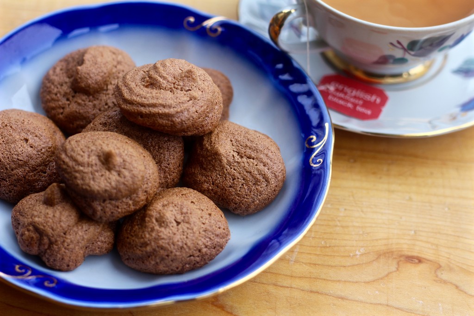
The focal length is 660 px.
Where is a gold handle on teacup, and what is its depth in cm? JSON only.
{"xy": [288, 20], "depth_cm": 31.0}
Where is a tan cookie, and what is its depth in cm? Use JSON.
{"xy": [173, 233], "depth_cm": 25.2}
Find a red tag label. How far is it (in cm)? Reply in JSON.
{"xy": [352, 97], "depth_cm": 32.9}
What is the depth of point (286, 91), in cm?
30.6
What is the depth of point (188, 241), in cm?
25.2
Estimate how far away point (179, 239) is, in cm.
25.2
